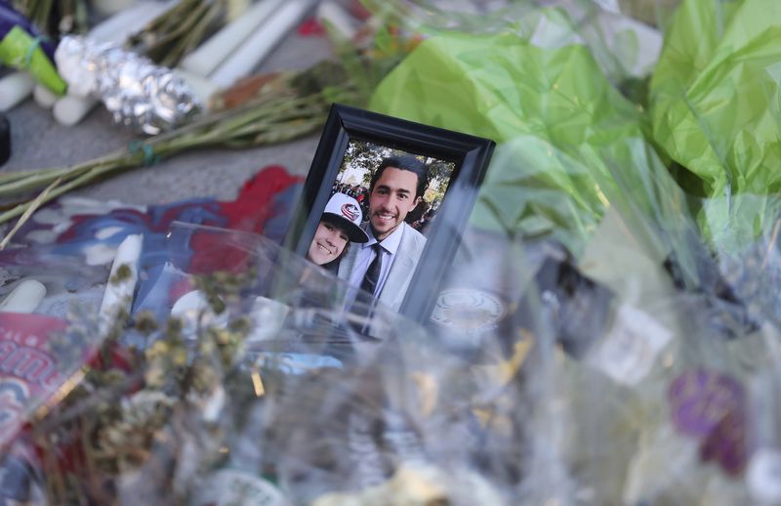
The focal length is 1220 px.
[request] Hey, how wide's the white candle seen at 121,281?
[reply] roughly 0.8 in
[request] how wide the framed photograph is?
[reply] roughly 5.7 in
[request] Farther one, the price tag on wrapper seen at 631,346 or the white candle seen at 121,281?
[reply] the white candle
[request] Would the price tag on wrapper seen at 631,346 make it through a 4 in-wide passage?
[reply] yes
